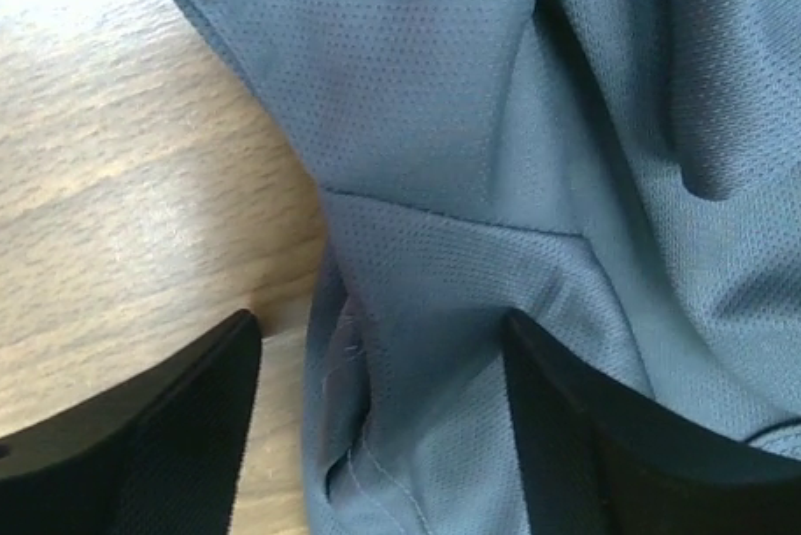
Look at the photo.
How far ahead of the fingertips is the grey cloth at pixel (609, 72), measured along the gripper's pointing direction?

1.4 cm.

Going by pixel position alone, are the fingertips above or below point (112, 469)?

Above.

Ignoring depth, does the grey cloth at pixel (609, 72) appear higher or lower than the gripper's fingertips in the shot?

Higher.

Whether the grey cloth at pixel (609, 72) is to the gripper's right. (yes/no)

Yes.

